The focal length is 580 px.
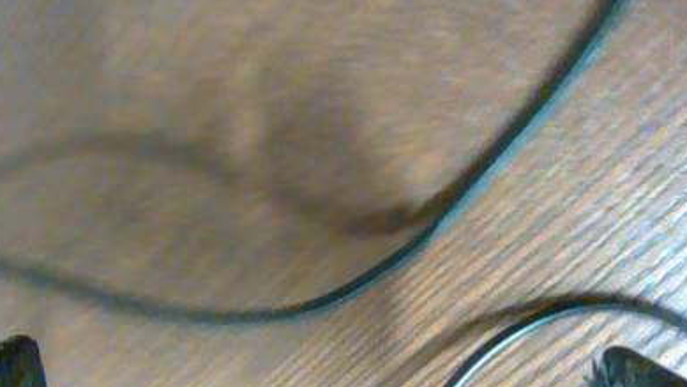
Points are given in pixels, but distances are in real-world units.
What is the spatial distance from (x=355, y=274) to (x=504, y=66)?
0.065 m

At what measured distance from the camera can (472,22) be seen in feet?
0.459

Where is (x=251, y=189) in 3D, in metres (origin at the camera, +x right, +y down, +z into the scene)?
(-0.025, -0.001, 0.156)

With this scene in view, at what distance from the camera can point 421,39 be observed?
0.143 m

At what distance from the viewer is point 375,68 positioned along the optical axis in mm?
146

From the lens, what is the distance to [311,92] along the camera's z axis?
0.150 metres

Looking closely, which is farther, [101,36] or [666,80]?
[101,36]

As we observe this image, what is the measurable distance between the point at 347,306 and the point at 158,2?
9.9 centimetres

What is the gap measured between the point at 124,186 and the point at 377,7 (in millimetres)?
87

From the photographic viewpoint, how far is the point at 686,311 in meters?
0.137

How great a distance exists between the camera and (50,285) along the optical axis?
6.80 inches

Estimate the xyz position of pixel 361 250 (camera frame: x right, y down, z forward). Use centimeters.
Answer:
(0.4, 1.5, 15.2)

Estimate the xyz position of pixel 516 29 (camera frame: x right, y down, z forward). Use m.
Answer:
(0.042, -0.040, 0.138)

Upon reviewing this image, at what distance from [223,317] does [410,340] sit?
0.171 ft

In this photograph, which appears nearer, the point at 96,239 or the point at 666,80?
the point at 666,80

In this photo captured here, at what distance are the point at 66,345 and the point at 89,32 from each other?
9.4 centimetres

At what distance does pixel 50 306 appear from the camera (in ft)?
0.569

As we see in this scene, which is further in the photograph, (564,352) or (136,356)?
(136,356)

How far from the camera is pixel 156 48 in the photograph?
0.518 ft

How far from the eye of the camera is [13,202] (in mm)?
173

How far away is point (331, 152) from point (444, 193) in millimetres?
31
